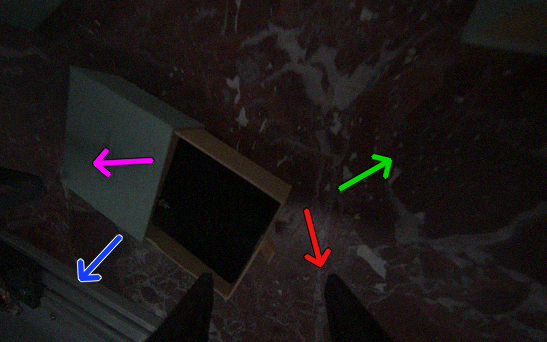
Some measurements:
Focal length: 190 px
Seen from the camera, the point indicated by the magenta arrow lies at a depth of 15 centimetres.
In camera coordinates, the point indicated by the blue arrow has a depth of 24 centimetres.
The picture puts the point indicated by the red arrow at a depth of 15 centimetres.
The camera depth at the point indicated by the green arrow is 12 centimetres.
